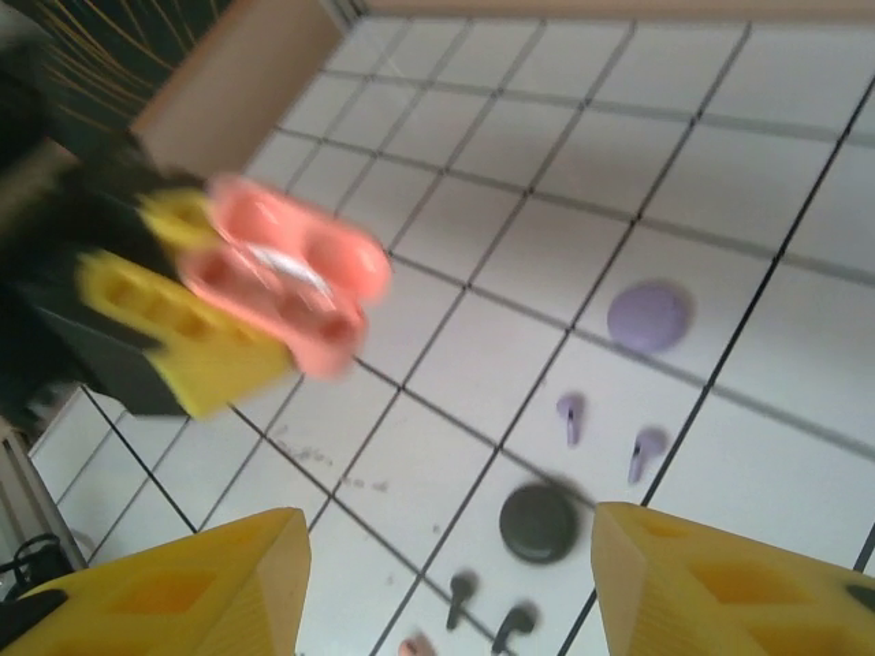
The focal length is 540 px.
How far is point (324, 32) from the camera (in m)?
0.77
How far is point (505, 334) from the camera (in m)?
0.41
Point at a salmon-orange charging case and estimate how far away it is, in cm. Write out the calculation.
Position in the image: (293, 272)
Edges: (252, 325), (315, 208)
Size in pixels = sqrt((315 - 252)^2 + (325 - 208)^2) = 133 px
True size ≈ 4.1 cm
Distance from the camera = focal length * true size / size in pixels = 540 * 4.1 / 133 = 16.6 cm
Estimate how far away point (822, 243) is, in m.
0.34
